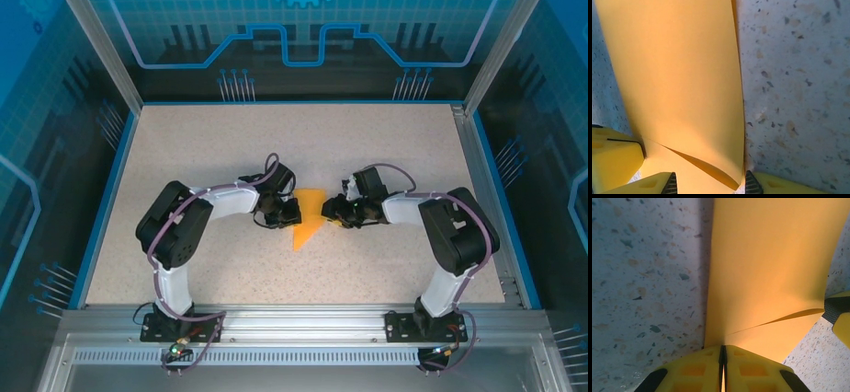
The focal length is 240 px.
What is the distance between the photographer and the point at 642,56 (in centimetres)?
12.7

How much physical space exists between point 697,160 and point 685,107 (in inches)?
1.09

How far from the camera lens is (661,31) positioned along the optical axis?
0.110 m

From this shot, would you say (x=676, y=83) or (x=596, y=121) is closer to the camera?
(x=676, y=83)

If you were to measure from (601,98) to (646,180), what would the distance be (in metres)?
0.139

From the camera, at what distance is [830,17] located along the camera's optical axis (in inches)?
2.46

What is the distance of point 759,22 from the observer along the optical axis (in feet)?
0.252

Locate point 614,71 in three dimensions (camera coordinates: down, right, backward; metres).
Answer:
(-0.018, -0.074, -0.161)

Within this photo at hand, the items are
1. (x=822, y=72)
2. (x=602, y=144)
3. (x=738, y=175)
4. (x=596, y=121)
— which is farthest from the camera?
(x=596, y=121)

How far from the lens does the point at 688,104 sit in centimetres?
11.0

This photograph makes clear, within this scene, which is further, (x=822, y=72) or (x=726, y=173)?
(x=726, y=173)

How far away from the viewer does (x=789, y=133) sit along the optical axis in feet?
0.260

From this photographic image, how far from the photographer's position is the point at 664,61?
114mm

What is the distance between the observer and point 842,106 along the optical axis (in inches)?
2.60

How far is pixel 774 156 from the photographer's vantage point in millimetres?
86

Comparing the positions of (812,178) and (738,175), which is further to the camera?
(738,175)

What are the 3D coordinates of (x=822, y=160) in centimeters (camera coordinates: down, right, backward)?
(1.9, 3.1, -7.4)

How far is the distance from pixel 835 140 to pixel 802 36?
0.031 m

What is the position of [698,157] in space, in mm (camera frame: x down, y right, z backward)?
(29, -11, -116)

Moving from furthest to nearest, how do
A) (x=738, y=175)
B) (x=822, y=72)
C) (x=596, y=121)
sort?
(x=596, y=121) > (x=738, y=175) > (x=822, y=72)

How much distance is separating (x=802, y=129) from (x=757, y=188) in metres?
0.023

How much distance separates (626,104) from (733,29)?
0.104 m
